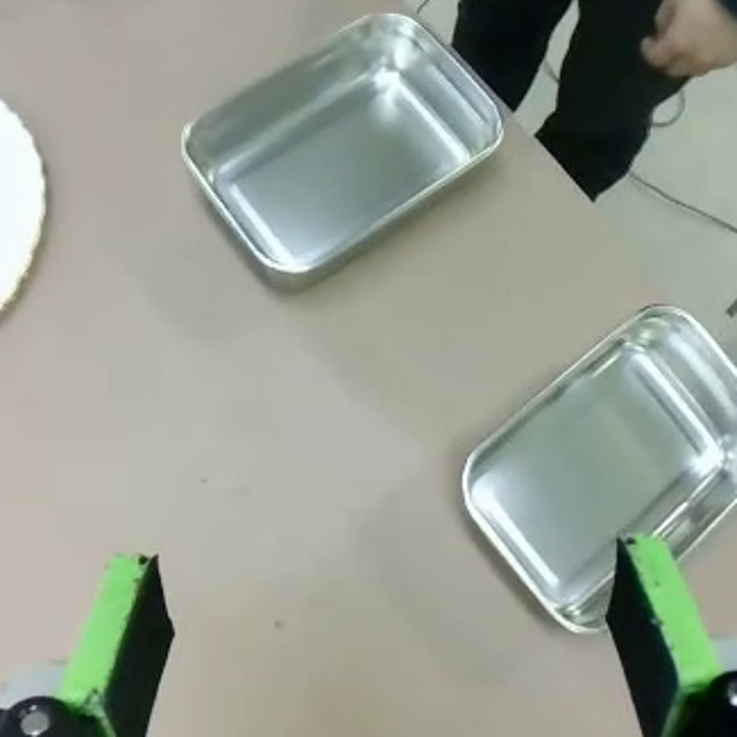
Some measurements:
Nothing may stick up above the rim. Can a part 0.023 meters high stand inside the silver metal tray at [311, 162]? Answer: Yep.
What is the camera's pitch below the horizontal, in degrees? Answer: 75 degrees.
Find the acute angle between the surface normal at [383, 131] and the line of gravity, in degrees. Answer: 4 degrees.
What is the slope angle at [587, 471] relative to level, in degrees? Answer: 2 degrees.
